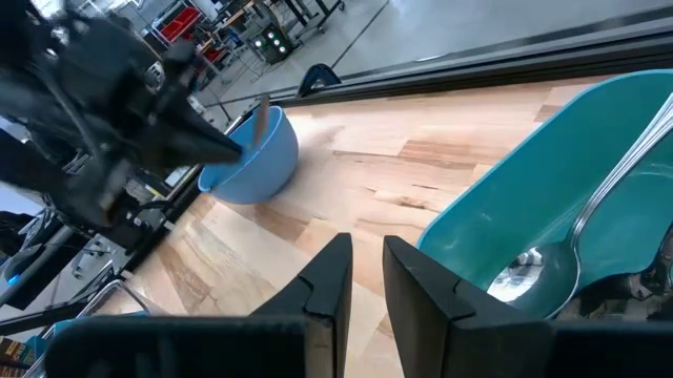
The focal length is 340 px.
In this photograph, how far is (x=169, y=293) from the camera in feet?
1.521

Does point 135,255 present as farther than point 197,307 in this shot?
Yes

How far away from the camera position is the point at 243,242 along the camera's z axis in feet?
1.415

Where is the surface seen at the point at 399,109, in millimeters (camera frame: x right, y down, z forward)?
(75, -96, 407)

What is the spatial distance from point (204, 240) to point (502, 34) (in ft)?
7.203

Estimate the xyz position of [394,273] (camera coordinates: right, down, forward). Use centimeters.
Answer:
(1.5, 2.1, 8.5)

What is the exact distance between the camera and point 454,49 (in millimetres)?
2261

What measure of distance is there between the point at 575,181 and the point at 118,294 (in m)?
0.659

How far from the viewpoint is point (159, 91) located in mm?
288

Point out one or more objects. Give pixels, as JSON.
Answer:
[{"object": "teal tray", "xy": [564, 226]}]

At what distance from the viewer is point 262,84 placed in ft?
15.553

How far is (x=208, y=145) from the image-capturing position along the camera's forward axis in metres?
0.301

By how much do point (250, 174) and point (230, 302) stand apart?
143mm

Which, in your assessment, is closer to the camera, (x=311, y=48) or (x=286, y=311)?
(x=286, y=311)

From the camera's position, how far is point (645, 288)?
14.3 centimetres

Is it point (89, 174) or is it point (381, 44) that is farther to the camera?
point (381, 44)

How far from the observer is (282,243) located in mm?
376

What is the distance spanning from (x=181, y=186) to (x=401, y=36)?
276.2 centimetres
